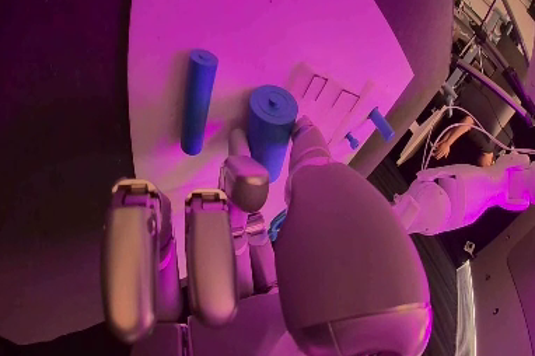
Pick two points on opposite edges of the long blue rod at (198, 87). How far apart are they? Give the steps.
True size: about 4.8 cm
Edge pixels: (186, 153), (205, 51)
Size in pixels = sqrt((205 - 186)^2 + (153 - 51)^2) = 104 px
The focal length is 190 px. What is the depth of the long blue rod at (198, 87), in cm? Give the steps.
Distance from the camera = focal length * true size / size in pixels = 190 * 4.8 / 104 = 8.8 cm
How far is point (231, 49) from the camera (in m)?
0.090
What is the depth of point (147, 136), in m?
0.092
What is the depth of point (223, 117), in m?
0.120
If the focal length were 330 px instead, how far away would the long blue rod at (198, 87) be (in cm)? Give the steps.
Distance from the camera = focal length * true size / size in pixels = 330 * 4.8 / 104 = 15.2 cm
